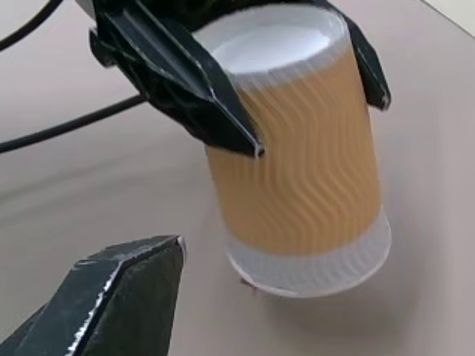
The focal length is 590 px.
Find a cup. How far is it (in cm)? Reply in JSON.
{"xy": [308, 232], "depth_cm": 21.8}
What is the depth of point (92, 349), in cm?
6.3
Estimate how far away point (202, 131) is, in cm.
17.7
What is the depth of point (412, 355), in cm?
24.3
